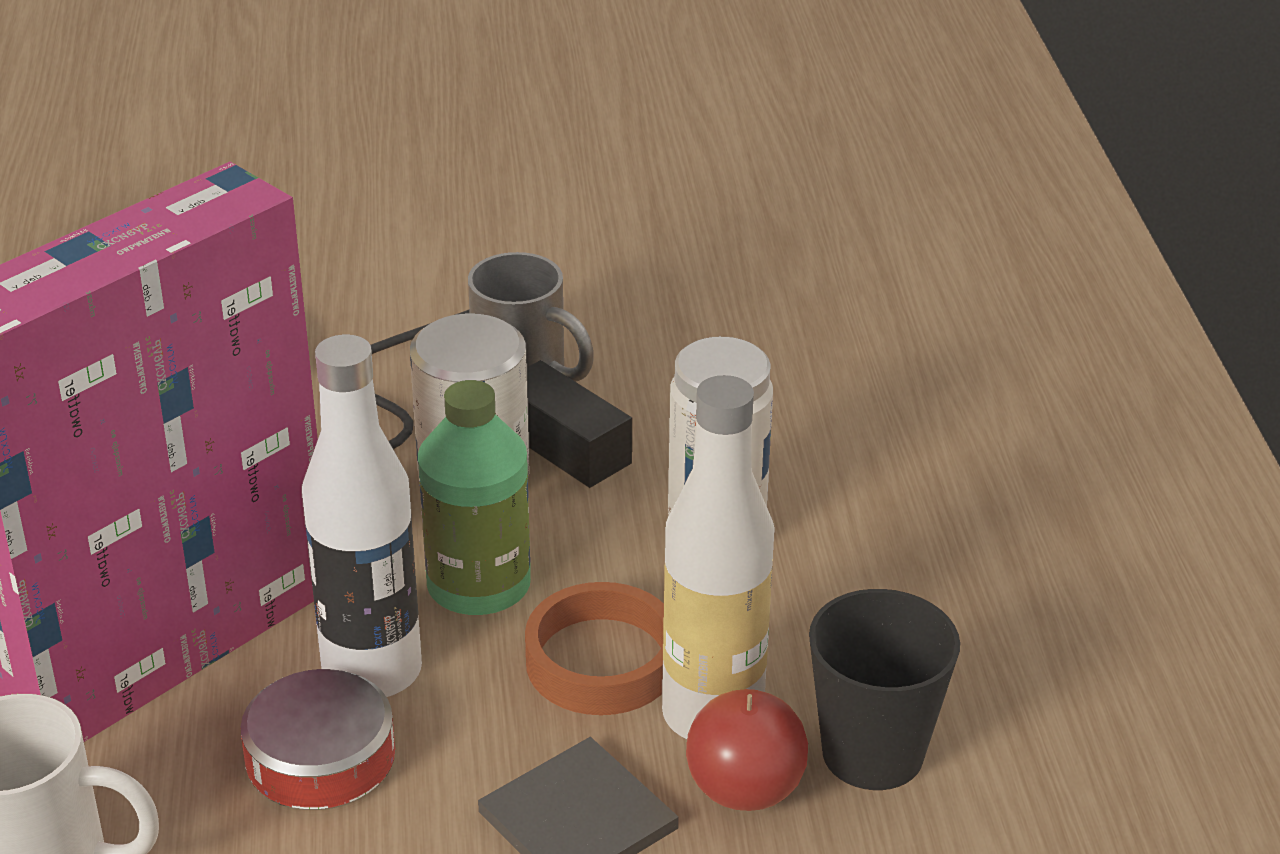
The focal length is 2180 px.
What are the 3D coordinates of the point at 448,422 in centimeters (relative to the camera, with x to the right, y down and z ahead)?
(-11.4, -0.3, 129.2)

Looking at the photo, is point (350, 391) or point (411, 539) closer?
point (350, 391)

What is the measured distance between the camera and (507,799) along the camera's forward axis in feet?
3.976

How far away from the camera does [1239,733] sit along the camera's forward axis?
4.169 ft

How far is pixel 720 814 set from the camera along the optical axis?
1.217 meters

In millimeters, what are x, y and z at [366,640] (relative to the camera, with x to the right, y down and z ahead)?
(-158, 123, 1259)

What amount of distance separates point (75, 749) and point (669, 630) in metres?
0.330

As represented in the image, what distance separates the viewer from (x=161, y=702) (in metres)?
1.284

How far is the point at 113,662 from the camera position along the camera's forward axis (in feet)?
4.089

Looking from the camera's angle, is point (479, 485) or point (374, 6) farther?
point (374, 6)

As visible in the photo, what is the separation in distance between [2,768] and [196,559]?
0.164 meters

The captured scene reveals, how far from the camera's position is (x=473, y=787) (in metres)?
1.232

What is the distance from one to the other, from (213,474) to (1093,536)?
22.26 inches

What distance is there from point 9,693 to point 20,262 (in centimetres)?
26.7

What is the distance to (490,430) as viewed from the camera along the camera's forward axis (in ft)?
4.233

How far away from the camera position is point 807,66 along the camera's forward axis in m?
1.926

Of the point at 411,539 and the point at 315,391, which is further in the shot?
the point at 315,391

